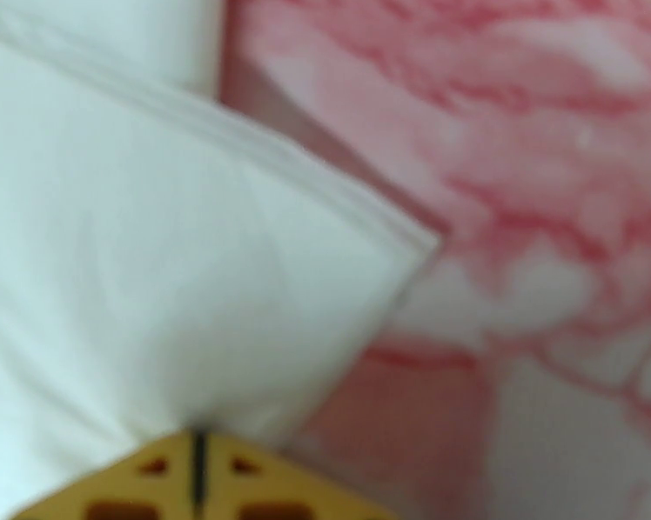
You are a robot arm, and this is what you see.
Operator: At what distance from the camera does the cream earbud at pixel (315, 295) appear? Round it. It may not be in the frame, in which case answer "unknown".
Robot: unknown
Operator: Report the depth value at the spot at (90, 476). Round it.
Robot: The camera is 7 cm from the spot at (90, 476).
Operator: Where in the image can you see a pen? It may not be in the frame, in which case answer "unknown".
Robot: unknown
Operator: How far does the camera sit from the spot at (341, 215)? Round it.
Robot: 7 cm or so.
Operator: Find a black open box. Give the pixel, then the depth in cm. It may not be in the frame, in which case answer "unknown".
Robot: unknown
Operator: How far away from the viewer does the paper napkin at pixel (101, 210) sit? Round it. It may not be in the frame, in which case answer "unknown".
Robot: Somewhere near 7 cm.
